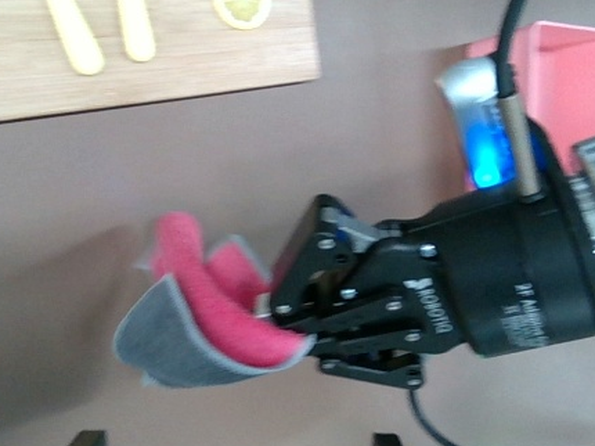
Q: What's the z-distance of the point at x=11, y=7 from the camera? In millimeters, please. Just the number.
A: 375
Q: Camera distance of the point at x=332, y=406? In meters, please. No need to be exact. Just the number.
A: 0.63
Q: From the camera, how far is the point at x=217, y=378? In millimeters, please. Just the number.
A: 323
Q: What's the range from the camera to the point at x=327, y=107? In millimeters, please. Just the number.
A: 579
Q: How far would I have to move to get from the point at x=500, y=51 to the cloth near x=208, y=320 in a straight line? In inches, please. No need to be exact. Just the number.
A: 8
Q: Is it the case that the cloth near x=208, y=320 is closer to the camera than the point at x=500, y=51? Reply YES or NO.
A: NO
